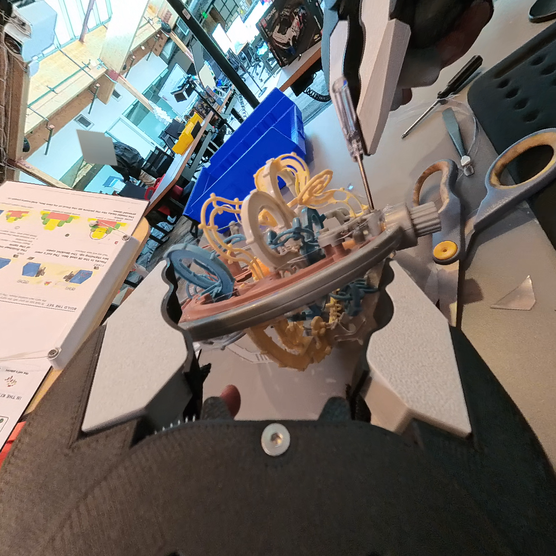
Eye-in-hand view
Figure out whether point (422, 203) or the ribbed grey knob located at (424, 219) is nearer the camera. Reply in plain English.
Of the ribbed grey knob located at (424, 219) and point (422, 203), the camera is closer to the ribbed grey knob located at (424, 219).
Figure out whether point (179, 232) or point (323, 307) is nearer the camera. Reply in plain English.
Of point (323, 307) and point (179, 232), the camera is closer to point (323, 307).
Figure out whether point (277, 37) or point (403, 242) is nearer the camera. Reply in plain English.
Of point (403, 242) and point (277, 37), the camera is closer to point (403, 242).
How far away does point (396, 219) sit from the point where this was shot? A rough figure will do. Reply in plain English.
Point (396, 219) has a depth from the camera of 130 mm.
Please tell me the depth of point (407, 18) as seen from the camera. A rough figure will do. Reply in plain English.
Relative to the camera, point (407, 18) sits at a depth of 130 mm.
How far apart, point to point, are the ribbed grey knob located at (424, 219) and point (403, 242)? A rough figure will do. Reply in plain English.
Taking depth into account, the ribbed grey knob located at (424, 219) and point (403, 242) are 21 mm apart.
how far is point (396, 219) from point (179, 232) in real life
A rough figure will do. Reply in plain English.
The straight-line distance between point (179, 232) and point (396, 219) is 4578 mm.
